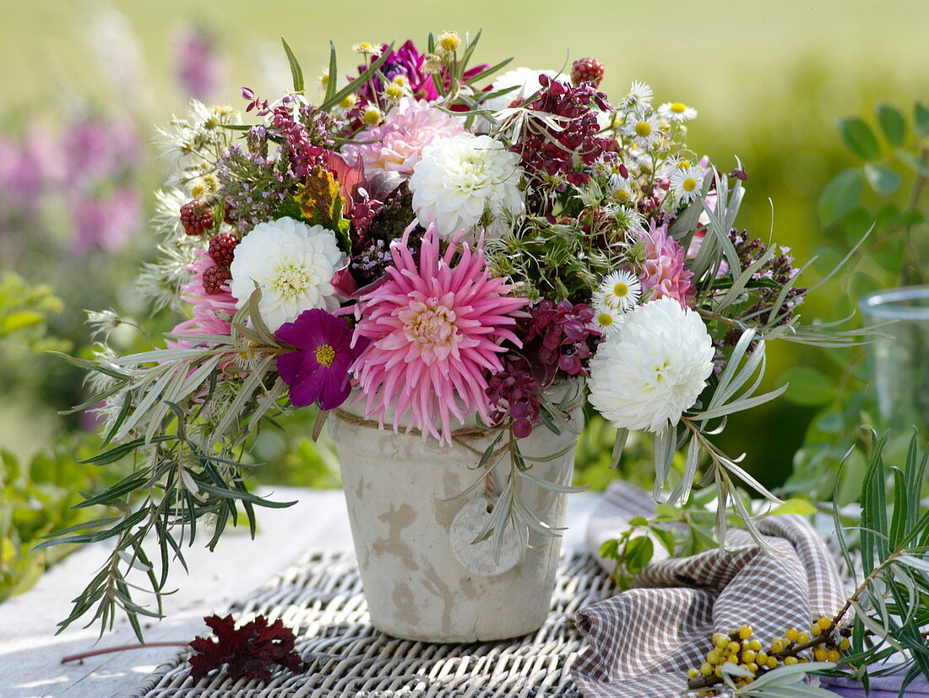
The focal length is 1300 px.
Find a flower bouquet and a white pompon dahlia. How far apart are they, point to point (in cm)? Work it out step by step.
Flower bouquet: pixel (436, 323), depth ≈ 63.6 cm
White pompon dahlia: pixel (651, 366), depth ≈ 62.6 cm
Difference in the image plane ≈ 10.6 cm
Depth difference = 63.6 - 62.6 = 1.0 cm
Total distance = √(difference in the image plane² + depth difference²) = √(10.6² + 1.0²) = 10.6 cm
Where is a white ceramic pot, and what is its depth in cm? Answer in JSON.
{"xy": [437, 540], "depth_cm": 71.9}
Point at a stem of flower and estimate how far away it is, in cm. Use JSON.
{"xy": [118, 649], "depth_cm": 75.8}
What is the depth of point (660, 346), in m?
0.625
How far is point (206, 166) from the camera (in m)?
0.738
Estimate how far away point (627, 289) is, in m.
0.645
